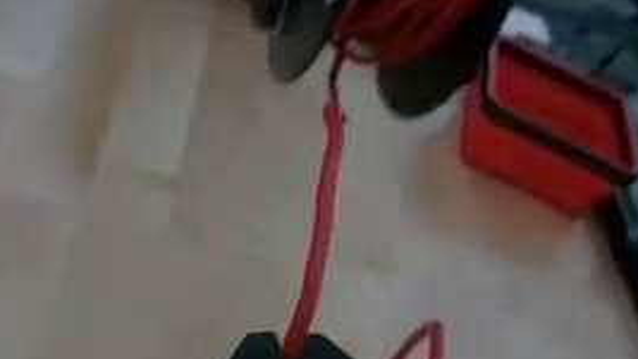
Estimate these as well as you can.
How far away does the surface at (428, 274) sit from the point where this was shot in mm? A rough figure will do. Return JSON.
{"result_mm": 443}
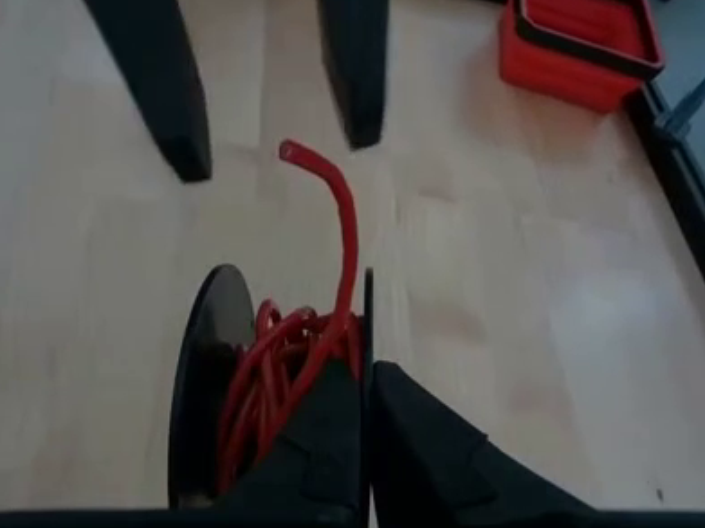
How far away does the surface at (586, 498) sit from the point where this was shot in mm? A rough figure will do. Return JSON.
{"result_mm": 283}
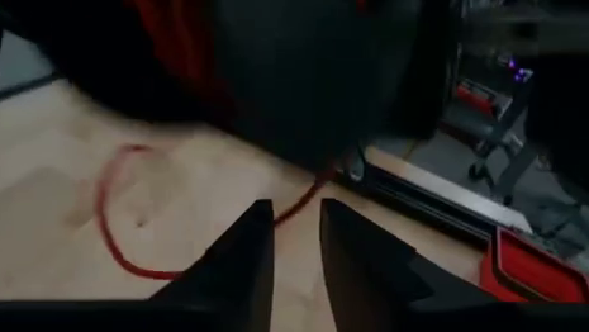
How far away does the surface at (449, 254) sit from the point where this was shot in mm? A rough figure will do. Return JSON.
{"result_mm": 546}
